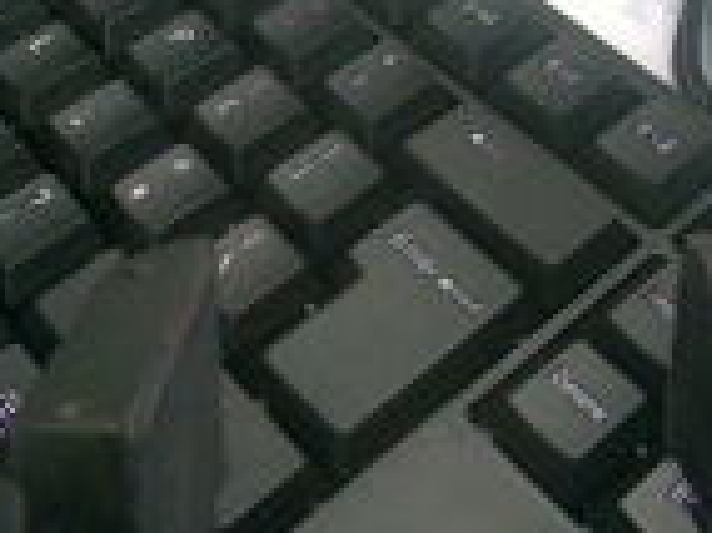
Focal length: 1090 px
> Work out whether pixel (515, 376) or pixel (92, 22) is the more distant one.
Pixel (92, 22).
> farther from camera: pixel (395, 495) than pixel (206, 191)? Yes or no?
No.
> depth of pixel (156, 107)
About 17.8 centimeters.
